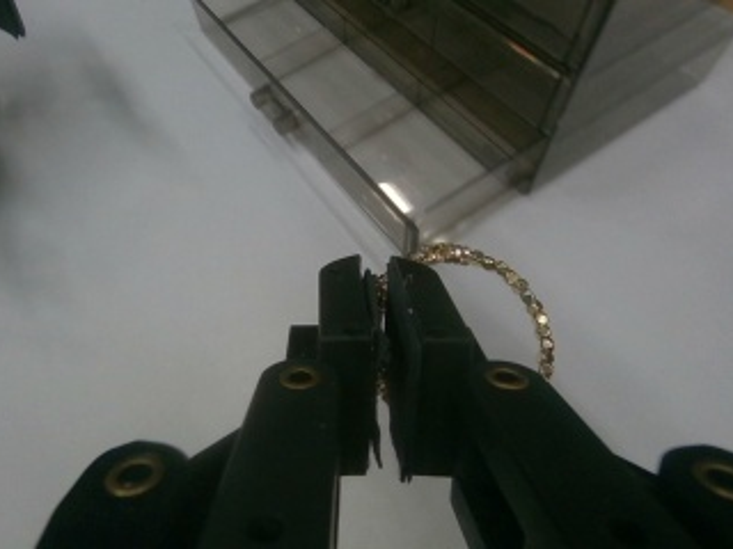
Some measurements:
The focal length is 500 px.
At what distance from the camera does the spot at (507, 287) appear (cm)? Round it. It's 23 cm away.
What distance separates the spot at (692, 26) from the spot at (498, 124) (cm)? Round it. It comes to 9 cm.
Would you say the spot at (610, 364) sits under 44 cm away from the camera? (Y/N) Y
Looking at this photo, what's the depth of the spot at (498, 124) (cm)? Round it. 24 cm from the camera.
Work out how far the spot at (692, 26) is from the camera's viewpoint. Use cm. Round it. It's roughly 22 cm from the lens.
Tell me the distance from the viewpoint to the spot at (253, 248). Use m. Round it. About 0.24 m from the camera.
